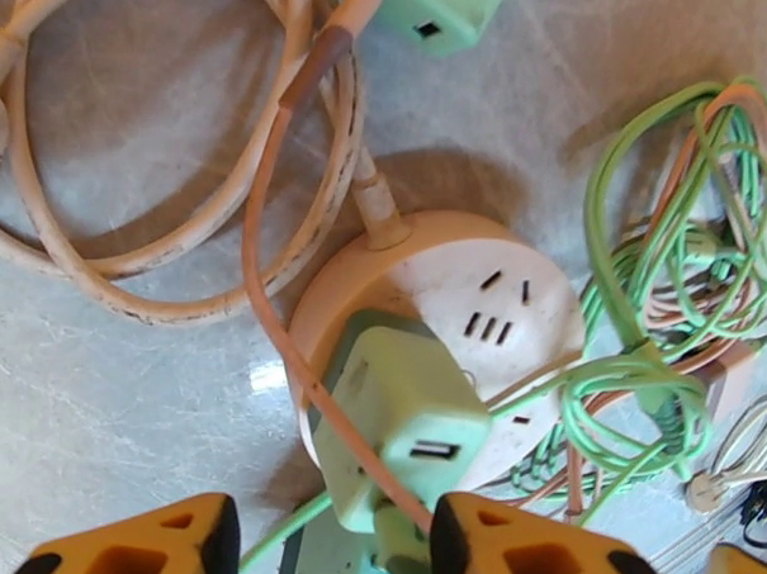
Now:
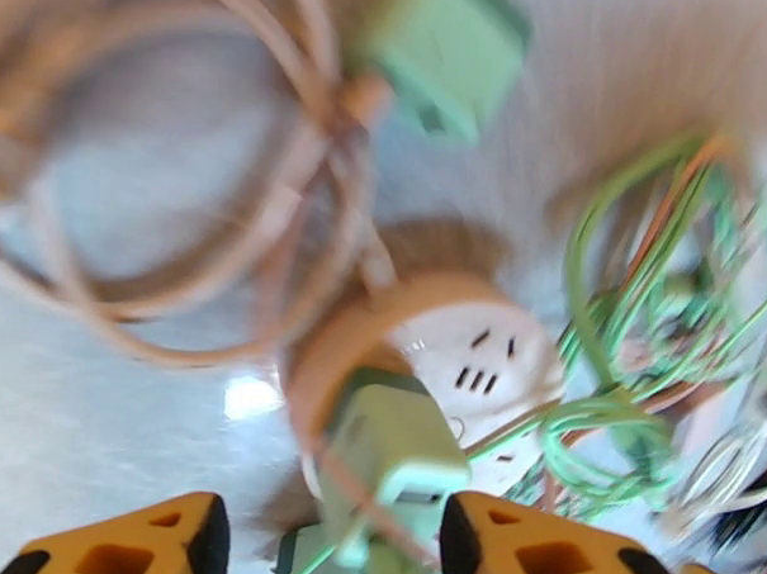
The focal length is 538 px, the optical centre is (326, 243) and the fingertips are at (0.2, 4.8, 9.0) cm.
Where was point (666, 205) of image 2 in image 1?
[688, 149]
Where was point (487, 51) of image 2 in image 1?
out of view
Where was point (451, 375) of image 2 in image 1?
[461, 321]
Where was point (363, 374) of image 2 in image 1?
[364, 317]
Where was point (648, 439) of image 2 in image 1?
[677, 396]
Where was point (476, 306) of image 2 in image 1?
[484, 241]
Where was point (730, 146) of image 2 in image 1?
[752, 88]
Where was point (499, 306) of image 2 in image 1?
[511, 243]
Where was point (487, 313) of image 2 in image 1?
[498, 251]
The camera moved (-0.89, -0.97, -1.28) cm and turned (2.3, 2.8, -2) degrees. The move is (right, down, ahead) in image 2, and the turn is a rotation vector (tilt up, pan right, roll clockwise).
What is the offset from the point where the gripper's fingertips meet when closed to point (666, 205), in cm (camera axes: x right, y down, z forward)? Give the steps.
Same point in image 1: (688, 149)
Lens distortion: too large to triangulate
Estimated depth ≈ 18.8 cm
Right of the camera ≈ 14.2 cm
Down from the camera ≈ -1.6 cm
From the fingertips = (right, down, depth) - fingertips = (14.2, -1.6, 18.8) - (0.2, 4.8, 9.0) = (14.0, -6.4, 9.8) cm
Between the fingers? no
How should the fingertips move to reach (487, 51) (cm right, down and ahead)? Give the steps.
Same point in image 1: out of view, so can't triangulate
Estimated depth ≈ 14.0 cm
Right of the camera ≈ 4.6 cm
Down from the camera ≈ -5.5 cm
From the fingertips = (right, down, depth) - fingertips = (4.6, -5.5, 14.0) - (0.2, 4.8, 9.0) = (4.4, -10.3, 5.0) cm
Between the fingers? no
